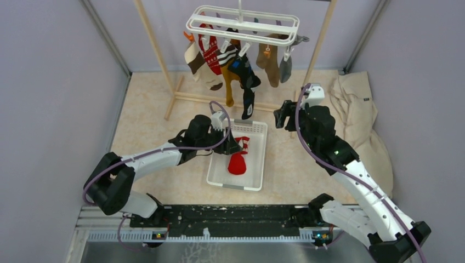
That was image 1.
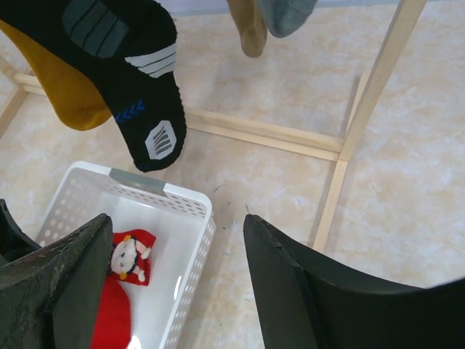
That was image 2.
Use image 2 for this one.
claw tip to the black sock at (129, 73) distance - 205 mm
